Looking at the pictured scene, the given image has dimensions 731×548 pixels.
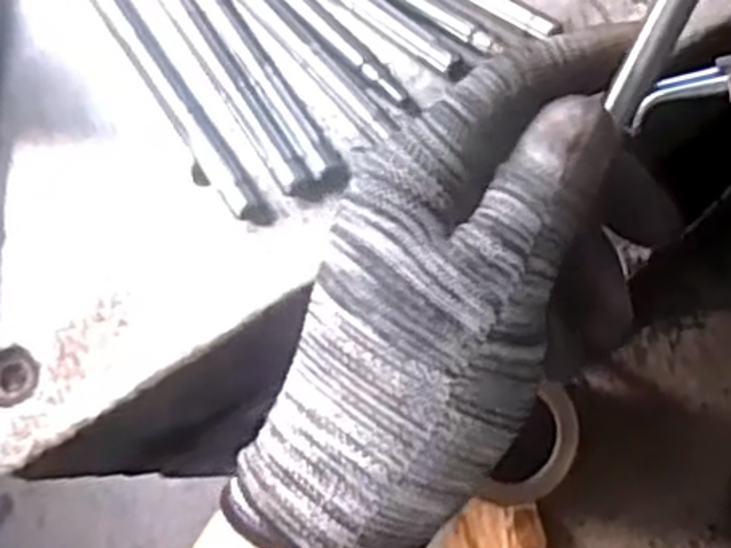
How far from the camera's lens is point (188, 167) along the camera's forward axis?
1.416 ft

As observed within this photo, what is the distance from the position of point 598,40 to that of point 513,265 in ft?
0.240

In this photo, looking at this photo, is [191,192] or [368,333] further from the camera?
[191,192]

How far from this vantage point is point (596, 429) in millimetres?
790

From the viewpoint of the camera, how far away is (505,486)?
0.679 meters

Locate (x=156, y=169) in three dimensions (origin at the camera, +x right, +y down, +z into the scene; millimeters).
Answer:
(-77, -43, 437)

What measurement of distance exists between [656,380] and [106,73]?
498 millimetres

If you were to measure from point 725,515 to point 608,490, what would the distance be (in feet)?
0.303

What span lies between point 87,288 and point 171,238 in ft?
0.114

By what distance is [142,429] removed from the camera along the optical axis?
20.04 inches

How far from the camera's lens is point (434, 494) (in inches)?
10.82

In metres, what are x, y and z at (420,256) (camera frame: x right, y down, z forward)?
(0.015, -0.005, 0.267)

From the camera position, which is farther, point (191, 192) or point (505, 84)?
point (191, 192)

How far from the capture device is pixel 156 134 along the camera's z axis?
1.439ft

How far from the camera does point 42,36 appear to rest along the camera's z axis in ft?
1.509

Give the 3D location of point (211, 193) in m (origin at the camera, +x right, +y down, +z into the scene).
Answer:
(-0.055, -0.033, 0.424)

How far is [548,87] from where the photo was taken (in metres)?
0.280

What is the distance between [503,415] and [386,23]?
0.200m

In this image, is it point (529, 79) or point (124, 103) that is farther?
point (124, 103)

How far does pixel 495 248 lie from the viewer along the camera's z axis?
26.5 cm

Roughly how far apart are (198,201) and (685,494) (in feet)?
1.639
